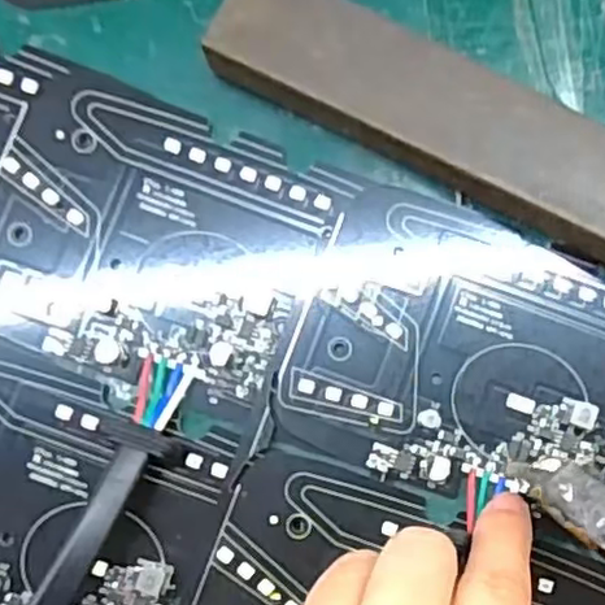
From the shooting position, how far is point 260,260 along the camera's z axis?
23.5cm

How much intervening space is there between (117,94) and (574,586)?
0.189m

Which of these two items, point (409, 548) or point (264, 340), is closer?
point (409, 548)

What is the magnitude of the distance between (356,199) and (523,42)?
2.67 inches

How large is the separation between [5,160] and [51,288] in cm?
3.8

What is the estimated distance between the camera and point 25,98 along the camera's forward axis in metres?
0.253

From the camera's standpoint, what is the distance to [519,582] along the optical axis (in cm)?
17.5

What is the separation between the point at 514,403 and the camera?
21.8 cm

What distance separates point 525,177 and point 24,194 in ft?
0.456

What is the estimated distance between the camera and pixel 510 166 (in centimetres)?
21.6

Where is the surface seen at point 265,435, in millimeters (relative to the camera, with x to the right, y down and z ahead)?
(-10, 37, 223)

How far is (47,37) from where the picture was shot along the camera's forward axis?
259 millimetres

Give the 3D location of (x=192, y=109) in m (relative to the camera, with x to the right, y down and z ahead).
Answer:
(-0.030, -0.054, 0.247)

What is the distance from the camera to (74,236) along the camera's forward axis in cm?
24.2

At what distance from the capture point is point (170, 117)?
0.247 metres

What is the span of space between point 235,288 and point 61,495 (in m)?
0.074

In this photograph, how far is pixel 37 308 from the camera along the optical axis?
24.0 centimetres

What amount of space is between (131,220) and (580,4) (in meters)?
0.144

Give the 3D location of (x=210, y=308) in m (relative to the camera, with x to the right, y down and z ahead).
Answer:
(-0.024, 0.003, 0.234)
